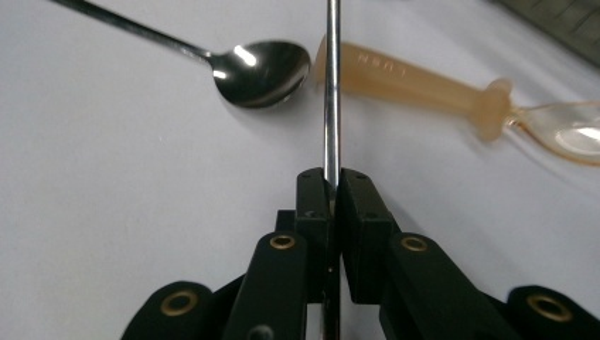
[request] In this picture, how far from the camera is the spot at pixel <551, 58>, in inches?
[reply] about 5 in
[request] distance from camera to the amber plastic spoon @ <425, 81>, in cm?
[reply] about 12 cm
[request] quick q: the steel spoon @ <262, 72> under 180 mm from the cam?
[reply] yes
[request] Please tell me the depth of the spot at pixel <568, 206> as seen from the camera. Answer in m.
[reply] about 0.11 m
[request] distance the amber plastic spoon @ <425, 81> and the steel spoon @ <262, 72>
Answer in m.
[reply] about 0.07 m
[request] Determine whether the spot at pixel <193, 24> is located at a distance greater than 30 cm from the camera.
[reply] no
